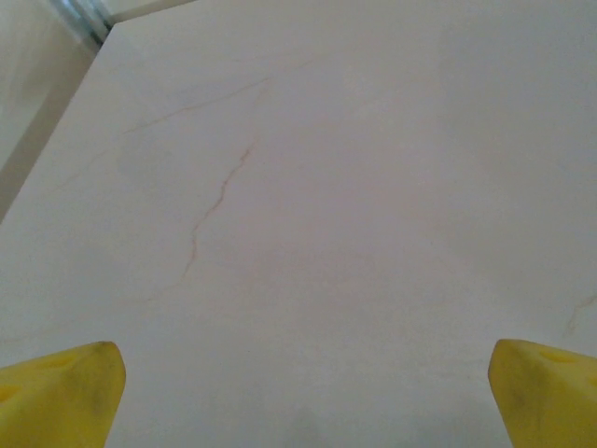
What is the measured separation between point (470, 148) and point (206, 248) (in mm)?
157

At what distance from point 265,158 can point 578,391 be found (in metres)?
0.201

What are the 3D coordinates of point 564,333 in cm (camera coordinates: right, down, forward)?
(10.3, 4.3, 14.0)

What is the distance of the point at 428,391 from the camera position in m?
0.144

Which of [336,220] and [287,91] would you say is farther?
[287,91]

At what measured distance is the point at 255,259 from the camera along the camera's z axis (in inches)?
7.90

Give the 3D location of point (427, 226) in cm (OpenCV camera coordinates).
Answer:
(6.3, 0.1, 18.0)

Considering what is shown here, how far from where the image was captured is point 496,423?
0.435 ft

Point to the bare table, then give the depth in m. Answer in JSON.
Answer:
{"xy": [298, 140], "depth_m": 0.237}

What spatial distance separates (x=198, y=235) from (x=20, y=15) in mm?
344

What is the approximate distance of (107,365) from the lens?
0.289ft

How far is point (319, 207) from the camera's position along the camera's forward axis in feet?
0.674

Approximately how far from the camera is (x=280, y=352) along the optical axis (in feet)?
0.558

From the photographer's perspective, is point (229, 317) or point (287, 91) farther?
point (287, 91)

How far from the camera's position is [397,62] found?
247 millimetres

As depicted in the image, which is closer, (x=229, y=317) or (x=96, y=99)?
(x=229, y=317)

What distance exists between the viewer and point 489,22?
24.1 cm
